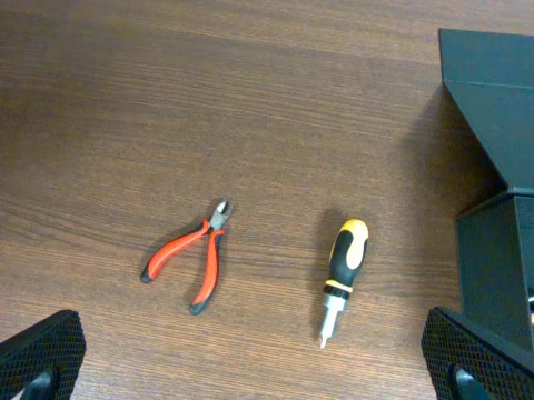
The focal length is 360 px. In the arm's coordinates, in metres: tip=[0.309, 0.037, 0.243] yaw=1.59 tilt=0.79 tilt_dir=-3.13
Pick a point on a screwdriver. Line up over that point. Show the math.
Screwdriver: at (340, 272)
Going straight down, the gripper lands at: (252, 326)
Gap right in the picture ≈ 0.079 m
Gap up in the picture ≈ 0.046 m
Picture right, in the arm's axes = (cos(yaw), sin(yaw)) = (cos(1.59), sin(1.59)) = (-0.019, 1.000)
Picture up, in the arm's axes = (-sin(yaw), cos(yaw)) = (-1.000, -0.019)
Move = gap right · picture right + gap up · picture up = 0.079 · (-0.019, 1.000) + 0.046 · (-1.000, -0.019) = (-0.048, 0.078) m
Goal = tip + move = (0.309, 0.037) + (-0.048, 0.078) = (0.261, 0.115) m
Length of the move = √((-0.048)² + 0.078²) = 0.092 m
Lined up to begin with (within 0.02 m)? 0.092 ≥ 0.02, so no
